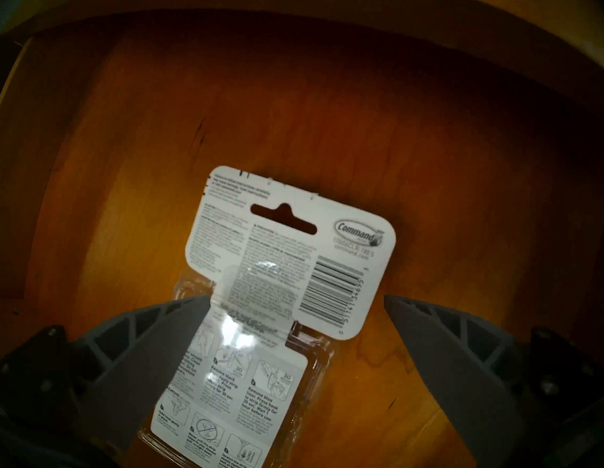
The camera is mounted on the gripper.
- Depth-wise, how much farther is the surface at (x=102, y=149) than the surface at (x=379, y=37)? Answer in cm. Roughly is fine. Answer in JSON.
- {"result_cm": 5}
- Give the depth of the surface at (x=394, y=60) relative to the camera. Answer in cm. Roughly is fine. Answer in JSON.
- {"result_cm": 14}
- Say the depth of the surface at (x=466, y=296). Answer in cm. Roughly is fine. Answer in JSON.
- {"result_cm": 13}
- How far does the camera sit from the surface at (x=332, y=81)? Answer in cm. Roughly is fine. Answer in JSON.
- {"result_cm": 15}
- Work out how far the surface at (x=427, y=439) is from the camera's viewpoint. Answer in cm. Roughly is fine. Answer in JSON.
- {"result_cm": 12}
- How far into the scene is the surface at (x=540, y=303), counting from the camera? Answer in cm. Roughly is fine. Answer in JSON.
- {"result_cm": 12}
